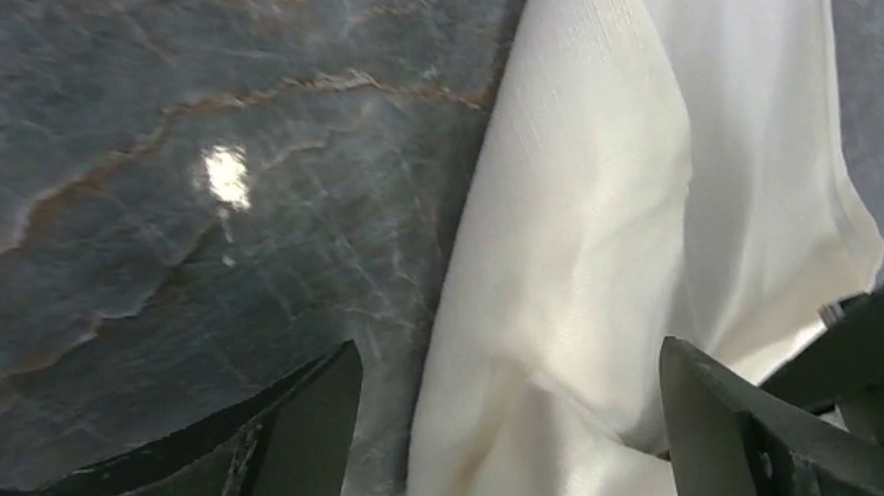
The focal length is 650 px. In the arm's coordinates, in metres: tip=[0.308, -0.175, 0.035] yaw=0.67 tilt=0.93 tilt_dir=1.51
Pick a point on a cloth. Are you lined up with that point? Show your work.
Cloth: at (662, 191)
Going straight down, the gripper lands at: (445, 334)
Error right in the image ~ 0.082 m
Error up in the image ~ 0.031 m
Image right, in the arm's axes = (cos(yaw), sin(yaw)) = (cos(0.67), sin(0.67)) = (0.784, 0.621)
Image up, in the arm's axes = (-sin(yaw), cos(yaw)) = (-0.621, 0.784)
Move = error right * image right + error up * image up = 0.082 * (0.784, 0.621) + 0.031 * (-0.621, 0.784) = (0.045, 0.075) m
Goal = tip + move = (0.308, -0.175) + (0.045, 0.075) = (0.353, -0.100) m
Length of the move = sqrt(0.045**2 + 0.075**2) = 0.087 m
Lined up (within 0.02 m)? 0.087 >= 0.02, so no
